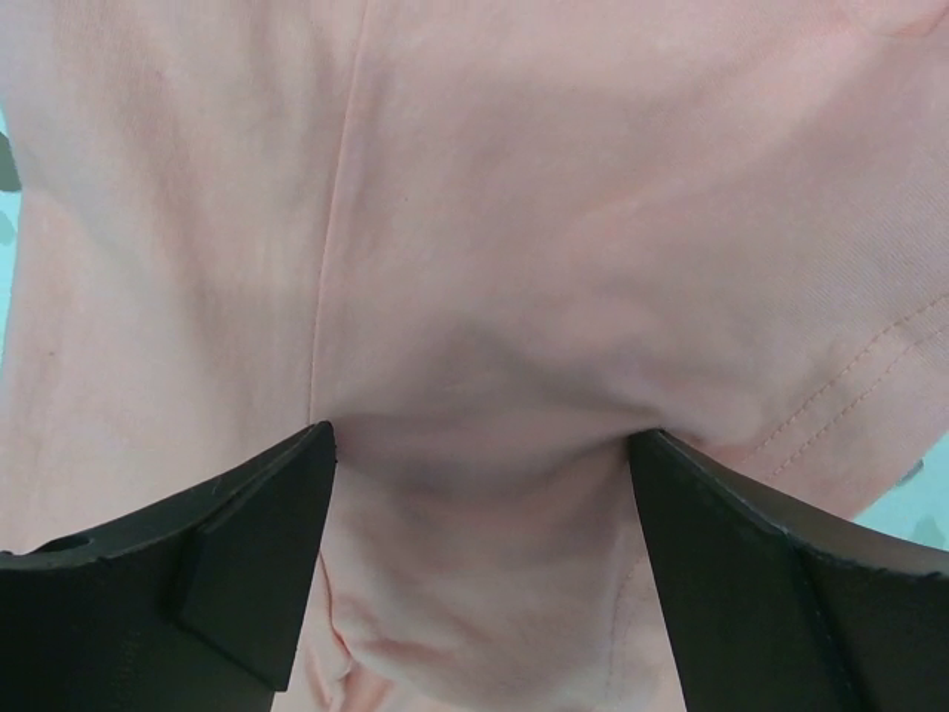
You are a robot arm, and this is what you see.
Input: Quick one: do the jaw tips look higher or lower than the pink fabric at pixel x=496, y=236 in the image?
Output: lower
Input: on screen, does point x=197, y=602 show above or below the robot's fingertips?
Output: below
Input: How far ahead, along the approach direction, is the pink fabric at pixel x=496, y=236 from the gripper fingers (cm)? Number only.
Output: 2.6
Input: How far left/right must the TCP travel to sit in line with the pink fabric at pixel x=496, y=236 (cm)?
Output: right: 0.4
